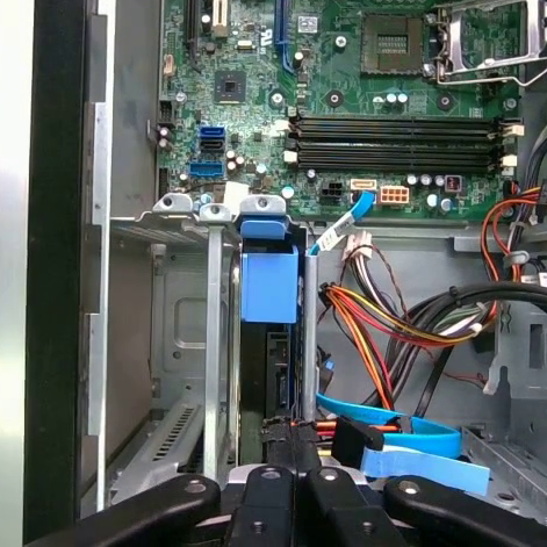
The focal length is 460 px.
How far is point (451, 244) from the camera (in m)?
0.319
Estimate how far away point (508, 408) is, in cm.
32.1
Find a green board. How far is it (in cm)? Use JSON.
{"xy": [322, 18], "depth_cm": 31.2}
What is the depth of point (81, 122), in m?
0.159
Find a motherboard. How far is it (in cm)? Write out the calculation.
Pixel: (301, 94)
Edge pixels: (160, 105), (519, 105)
Size in pixels = 519 - 160 = 359 px
Actual size ~ 24.2 cm
Depth = focal length * actual size / size in pixels = 460 * 24.2 / 359 = 31.0 cm
